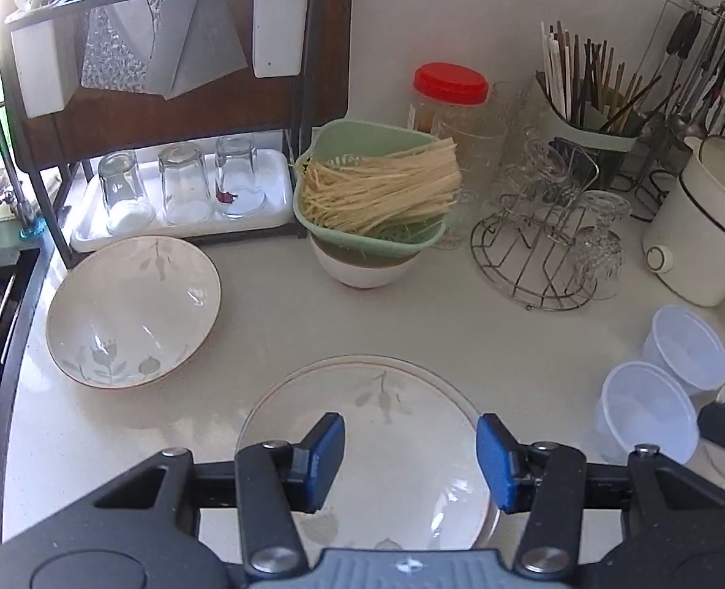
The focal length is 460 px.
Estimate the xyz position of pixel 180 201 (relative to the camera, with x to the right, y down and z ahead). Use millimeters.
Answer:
(-220, -113, 519)

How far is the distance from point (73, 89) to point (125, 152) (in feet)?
0.425

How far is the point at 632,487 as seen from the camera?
7.7 cm

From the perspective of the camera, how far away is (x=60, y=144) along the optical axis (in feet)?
1.368

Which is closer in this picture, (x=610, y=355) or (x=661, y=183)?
(x=610, y=355)

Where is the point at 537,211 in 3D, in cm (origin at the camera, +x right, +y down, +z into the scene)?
(20.6, -10.1, 51.8)

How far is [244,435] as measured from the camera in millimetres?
333

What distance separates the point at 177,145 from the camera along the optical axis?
477 millimetres

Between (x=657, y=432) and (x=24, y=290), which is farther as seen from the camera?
(x=24, y=290)

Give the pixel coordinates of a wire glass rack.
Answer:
[547,251]

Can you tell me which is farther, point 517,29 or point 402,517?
point 517,29

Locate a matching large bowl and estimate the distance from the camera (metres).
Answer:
[133, 311], 0.429 metres

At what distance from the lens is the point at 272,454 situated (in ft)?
0.329

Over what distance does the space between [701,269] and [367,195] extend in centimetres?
46.6

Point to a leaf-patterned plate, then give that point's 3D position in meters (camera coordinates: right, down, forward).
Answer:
(388, 422), at (0.021, 0.106, 0.376)

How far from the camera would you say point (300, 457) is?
0.102 metres

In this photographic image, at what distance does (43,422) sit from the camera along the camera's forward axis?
0.339 m

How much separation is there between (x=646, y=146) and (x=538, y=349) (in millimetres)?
479

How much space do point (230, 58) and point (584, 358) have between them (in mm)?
471

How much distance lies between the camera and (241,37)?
1.226 feet
